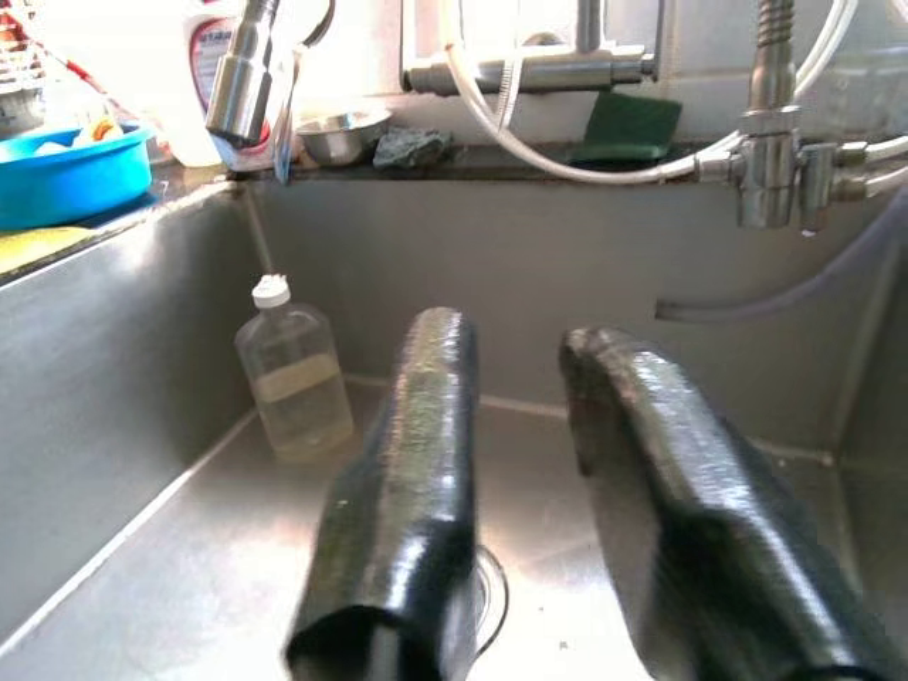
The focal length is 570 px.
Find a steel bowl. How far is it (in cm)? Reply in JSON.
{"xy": [345, 138], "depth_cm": 46.1}
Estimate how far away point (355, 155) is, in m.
0.468
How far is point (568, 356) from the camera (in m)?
0.092
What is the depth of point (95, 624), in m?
0.387
